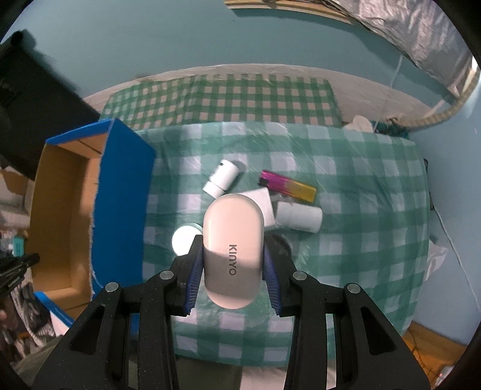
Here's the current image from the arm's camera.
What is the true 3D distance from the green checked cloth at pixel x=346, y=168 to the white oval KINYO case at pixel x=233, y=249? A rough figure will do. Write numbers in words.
Twenty-four centimetres
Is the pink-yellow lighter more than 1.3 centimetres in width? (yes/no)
Yes
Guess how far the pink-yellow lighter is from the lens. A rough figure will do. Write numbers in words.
Twenty-four centimetres
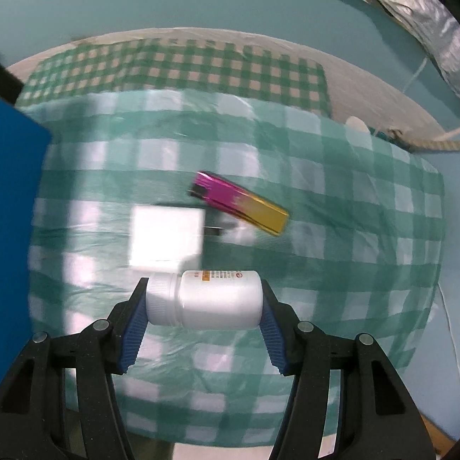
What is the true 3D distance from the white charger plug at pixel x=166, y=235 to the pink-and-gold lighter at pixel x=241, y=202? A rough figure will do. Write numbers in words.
Six centimetres
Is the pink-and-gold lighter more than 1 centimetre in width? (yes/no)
Yes
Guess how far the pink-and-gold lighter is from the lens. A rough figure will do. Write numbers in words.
Seventeen centimetres
